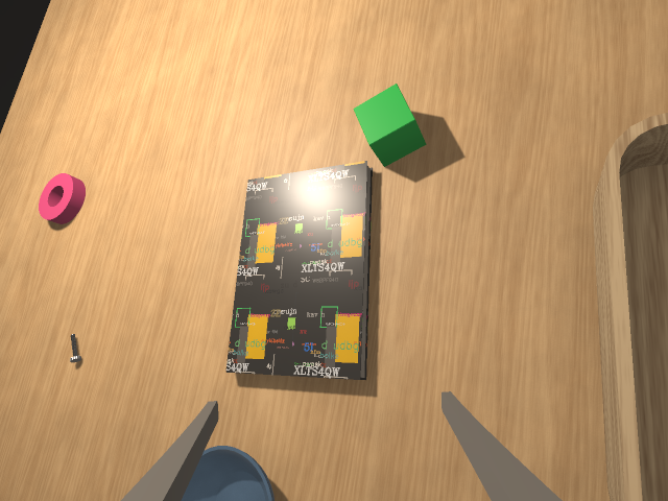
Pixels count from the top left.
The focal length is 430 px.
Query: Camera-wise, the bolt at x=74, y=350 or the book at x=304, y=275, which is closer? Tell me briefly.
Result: The closer one is the book.
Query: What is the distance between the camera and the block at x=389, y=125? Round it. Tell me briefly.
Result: Its depth is about 38 centimeters.
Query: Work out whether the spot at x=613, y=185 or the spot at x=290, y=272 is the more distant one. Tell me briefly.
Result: The spot at x=290, y=272 is deeper.
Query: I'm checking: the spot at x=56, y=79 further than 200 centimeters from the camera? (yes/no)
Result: no
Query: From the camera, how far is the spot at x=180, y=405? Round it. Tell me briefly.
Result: Looks like 44 centimeters.
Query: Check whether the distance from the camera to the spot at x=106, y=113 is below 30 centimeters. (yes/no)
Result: no
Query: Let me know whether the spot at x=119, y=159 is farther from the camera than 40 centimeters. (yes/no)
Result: yes
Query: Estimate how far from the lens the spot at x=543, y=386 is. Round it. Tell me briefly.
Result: Depth: 31 centimeters.
